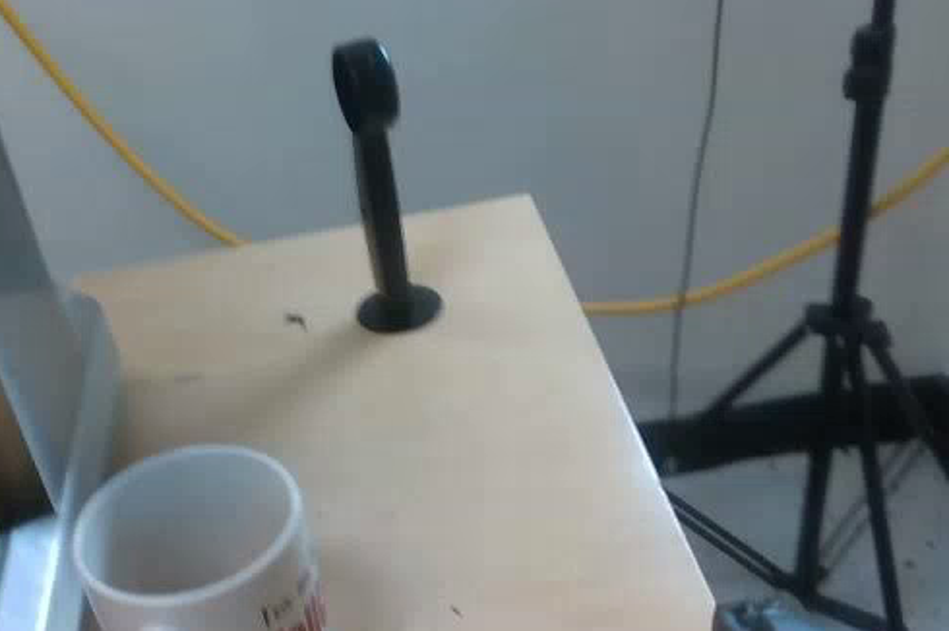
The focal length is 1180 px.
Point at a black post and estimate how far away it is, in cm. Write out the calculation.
Location: (378, 175)
Endpoints: (371, 40), (401, 332)
Size in pixels = sqrt((401 - 371)^2 + (332 - 40)^2) = 294 px
Physical size ≈ 15.9 cm
Depth = focal length * physical size / size in pixels = 1180 * 15.9 / 294 = 63.8 cm
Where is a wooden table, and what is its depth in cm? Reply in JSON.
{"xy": [523, 465], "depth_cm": 55.7}
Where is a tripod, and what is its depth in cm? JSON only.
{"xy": [853, 349], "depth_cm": 121.3}
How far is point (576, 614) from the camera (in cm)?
48.1
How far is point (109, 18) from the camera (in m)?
1.145
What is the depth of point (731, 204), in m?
1.328
